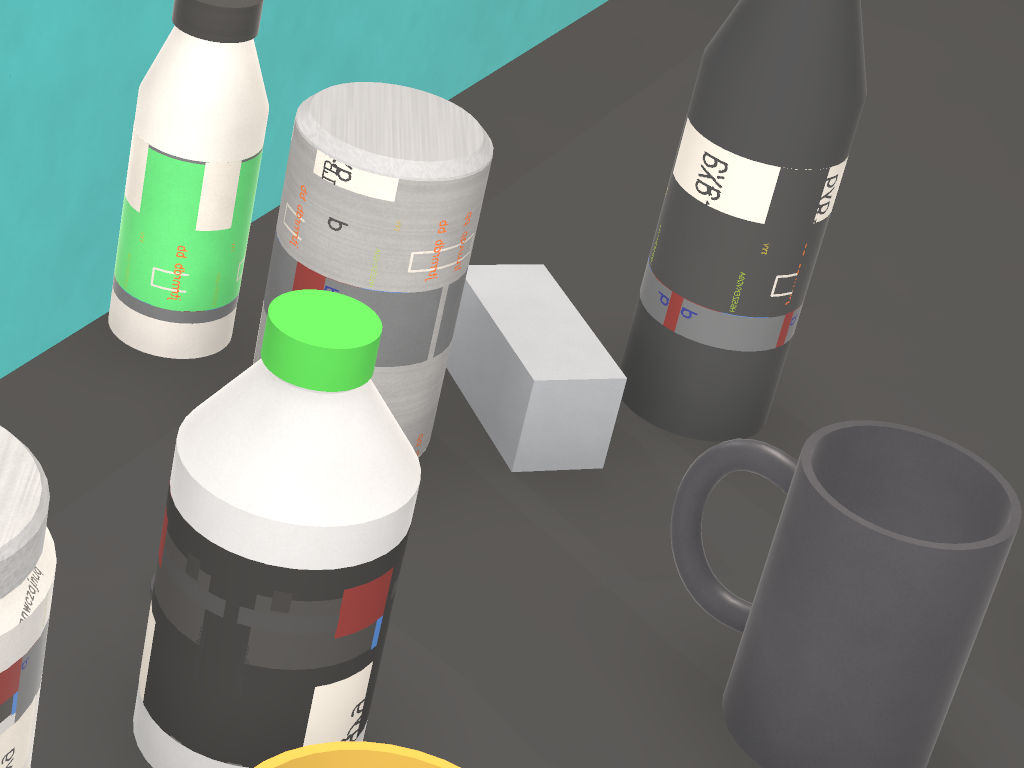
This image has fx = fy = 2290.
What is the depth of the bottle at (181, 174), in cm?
79.9
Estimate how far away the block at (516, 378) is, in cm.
84.9
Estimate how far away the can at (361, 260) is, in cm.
76.3
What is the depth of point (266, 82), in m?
1.453
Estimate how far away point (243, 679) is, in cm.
61.5
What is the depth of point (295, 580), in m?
0.598
